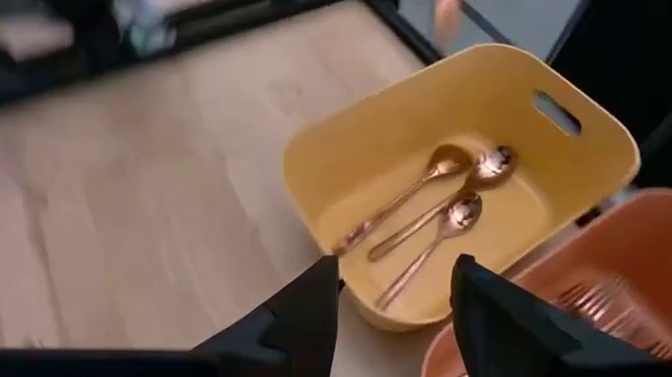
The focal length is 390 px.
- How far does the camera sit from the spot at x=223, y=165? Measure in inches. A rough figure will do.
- approx. 18 in
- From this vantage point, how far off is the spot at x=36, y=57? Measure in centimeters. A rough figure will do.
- approx. 53 cm
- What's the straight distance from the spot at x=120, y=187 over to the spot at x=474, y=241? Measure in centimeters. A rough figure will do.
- approx. 39 cm
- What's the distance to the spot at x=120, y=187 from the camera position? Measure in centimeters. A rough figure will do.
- approx. 44 cm
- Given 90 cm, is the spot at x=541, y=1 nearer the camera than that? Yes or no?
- no
